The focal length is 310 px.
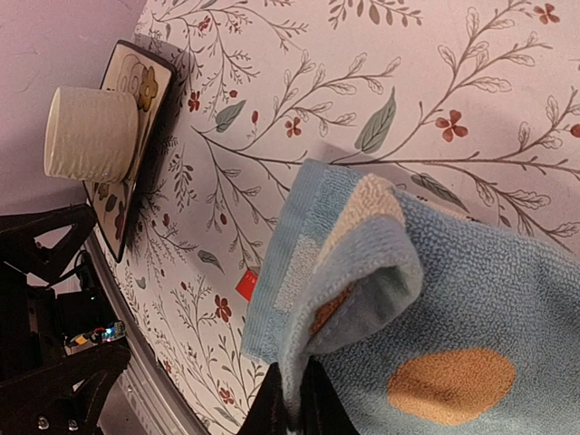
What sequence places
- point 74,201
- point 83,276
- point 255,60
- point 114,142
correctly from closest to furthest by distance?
1. point 255,60
2. point 114,142
3. point 83,276
4. point 74,201

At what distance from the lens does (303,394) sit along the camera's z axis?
7.7cm

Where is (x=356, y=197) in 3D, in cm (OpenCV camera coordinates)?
(2.7, -0.8, 12.8)

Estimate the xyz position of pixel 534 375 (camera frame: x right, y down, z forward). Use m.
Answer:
(0.095, 0.063, 0.084)

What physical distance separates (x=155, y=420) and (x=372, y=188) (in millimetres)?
384

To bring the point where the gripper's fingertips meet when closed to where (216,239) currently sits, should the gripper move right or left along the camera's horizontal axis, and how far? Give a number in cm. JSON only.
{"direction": "left", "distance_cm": 5.5}

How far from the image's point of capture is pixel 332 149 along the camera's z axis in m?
0.156

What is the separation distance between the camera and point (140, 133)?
0.882 ft

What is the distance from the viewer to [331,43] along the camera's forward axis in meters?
0.154

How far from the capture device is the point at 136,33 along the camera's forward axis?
32.8 cm

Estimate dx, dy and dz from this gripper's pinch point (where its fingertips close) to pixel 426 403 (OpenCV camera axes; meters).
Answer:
(0.057, 0.030, 0.015)

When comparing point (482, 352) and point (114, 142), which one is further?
point (114, 142)

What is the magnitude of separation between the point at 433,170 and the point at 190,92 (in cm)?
20.1

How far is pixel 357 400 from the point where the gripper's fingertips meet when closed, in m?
0.059

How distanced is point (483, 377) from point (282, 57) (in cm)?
19.9

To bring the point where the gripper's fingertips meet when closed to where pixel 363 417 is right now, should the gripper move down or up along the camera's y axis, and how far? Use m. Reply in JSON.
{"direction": "down", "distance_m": 0.047}

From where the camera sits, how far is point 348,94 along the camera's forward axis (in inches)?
5.86

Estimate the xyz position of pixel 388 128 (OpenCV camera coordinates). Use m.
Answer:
(0.045, -0.041, 0.137)

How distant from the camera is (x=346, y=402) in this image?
13.2cm

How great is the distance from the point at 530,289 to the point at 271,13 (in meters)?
0.216

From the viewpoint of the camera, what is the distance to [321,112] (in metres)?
0.159

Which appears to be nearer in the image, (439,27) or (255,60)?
(439,27)

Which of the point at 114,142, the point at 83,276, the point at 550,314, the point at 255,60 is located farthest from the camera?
the point at 83,276

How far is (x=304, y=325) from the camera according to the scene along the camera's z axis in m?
0.086

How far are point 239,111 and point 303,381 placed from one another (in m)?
0.170

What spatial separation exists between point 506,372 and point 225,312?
0.582 ft

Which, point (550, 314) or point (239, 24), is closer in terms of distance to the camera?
point (550, 314)
